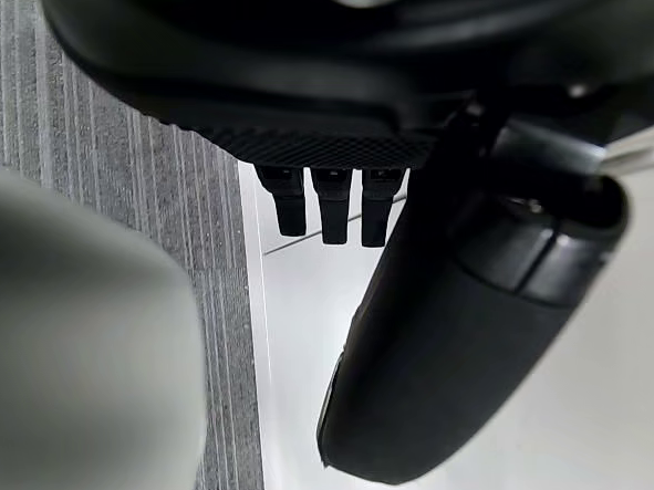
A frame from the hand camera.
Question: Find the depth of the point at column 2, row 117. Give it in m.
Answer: 0.502

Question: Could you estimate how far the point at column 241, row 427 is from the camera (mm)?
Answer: 575

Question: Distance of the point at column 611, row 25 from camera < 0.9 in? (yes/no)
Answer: no

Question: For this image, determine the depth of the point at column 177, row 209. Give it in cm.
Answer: 58.4

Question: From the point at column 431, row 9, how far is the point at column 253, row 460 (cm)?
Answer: 69.2

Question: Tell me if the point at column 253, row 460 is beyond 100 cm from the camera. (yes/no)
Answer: no

